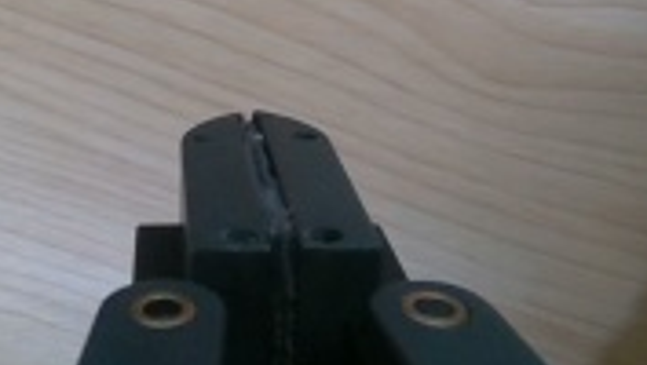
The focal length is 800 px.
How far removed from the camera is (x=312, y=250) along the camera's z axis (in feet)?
0.255

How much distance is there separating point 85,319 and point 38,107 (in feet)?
0.159

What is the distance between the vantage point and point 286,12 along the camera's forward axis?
17.8cm

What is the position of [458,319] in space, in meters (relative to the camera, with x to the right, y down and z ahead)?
(0.012, 0.012, 0.074)

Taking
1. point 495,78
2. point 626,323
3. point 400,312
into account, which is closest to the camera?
point 400,312

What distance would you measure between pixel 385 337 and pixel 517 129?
0.341ft

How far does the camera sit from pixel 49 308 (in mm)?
138

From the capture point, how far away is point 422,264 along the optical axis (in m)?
0.149

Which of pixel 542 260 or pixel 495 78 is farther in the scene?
pixel 495 78

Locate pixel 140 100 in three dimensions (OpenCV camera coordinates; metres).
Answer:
(-0.038, -0.017, 0.162)

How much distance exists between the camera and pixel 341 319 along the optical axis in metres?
0.079

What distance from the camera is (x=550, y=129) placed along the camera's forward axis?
0.168 meters

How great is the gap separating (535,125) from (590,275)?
3.2 centimetres

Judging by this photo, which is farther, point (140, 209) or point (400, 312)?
point (140, 209)

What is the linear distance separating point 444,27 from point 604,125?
0.038 meters

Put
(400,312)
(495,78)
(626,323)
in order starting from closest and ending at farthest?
(400,312) → (626,323) → (495,78)

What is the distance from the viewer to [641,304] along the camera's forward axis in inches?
5.91

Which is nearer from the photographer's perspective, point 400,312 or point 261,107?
point 400,312

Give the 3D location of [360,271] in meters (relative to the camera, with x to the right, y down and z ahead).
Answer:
(0.003, 0.009, 0.079)

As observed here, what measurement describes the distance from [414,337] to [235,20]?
11.9 centimetres

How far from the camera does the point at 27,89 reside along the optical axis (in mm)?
161

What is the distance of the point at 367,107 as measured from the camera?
0.546 ft

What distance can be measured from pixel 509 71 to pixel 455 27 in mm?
15
